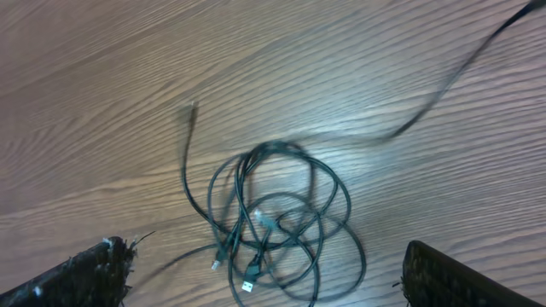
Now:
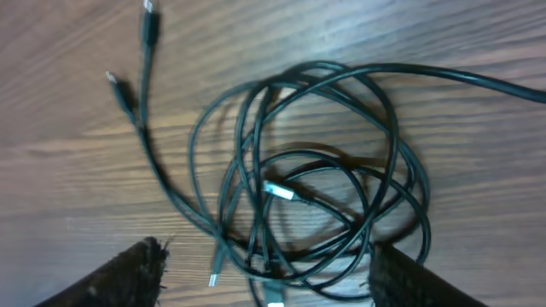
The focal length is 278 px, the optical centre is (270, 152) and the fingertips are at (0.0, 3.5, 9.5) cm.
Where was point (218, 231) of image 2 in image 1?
[217, 232]
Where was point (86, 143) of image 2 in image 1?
[145, 180]
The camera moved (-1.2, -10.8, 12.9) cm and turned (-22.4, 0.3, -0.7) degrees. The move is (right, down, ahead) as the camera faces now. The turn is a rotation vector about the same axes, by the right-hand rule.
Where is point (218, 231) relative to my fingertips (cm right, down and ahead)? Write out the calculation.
In image 1: (217, 232)
Lens distortion: small
Without the rotation = (217, 232) rotated by (22.4, -0.3, 0.7) degrees = (217, 120)
Parallax in y = 120 − 231 = -111 px
Pixels from centre = 120 − 152 = -32 px
Depth = (focal length × move down − pixels from centre × move ahead) ÷ parallax = (278 × (-10.8) − (-32) × 12.9) ÷ (-111) = (-3002.4 − (-412.8)) ÷ (-111) = -2589.6 ÷ (-111) = 23.3 cm
Right of the camera = (x − centre x) × depth ÷ focal length = (218 − 270) × 23.3 ÷ 278 = -4.4 cm
Down from the camera = (y − centre y) × depth ÷ focal length = (231 − 152) × 23.3 ÷ 278 = 6.6 cm
From the fingertips = (right, down, depth) − fingertips = (-4.4, 6.6, 23.3) − (0.0, 3.5, 9.5) = (-4.4, 3.1, 13.8) cm
Between the fingers? no
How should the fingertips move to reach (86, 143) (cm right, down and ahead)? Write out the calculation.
In image 1: (145, 180)
Lens distortion: small
Without the rotation = (145, 180) rotated by (22.4, -0.3, 0.7) degrees = (139, 67)
Parallax in y = 67 − 143 = -76 px
Pixels from centre = 67 − 152 = -85 px
Depth = (focal length × move down − pixels from centre × move ahead) ÷ parallax = (278 × (-10.8) − (-85) × 12.9) ÷ (-76) = (-3002.4 − (-1096.5)) ÷ (-76) = -1905.9 ÷ (-76) = 25.1 cm
Right of the camera ≈ -16.9 cm
Down from the camera ≈ -0.8 cm
From the fingertips = (right, down, depth) − fingertips = (-16.9, -0.8, 25.1) − (0.0, 3.5, 9.5) = (-16.9, -4.3, 15.6) cm
Between the fingers? no
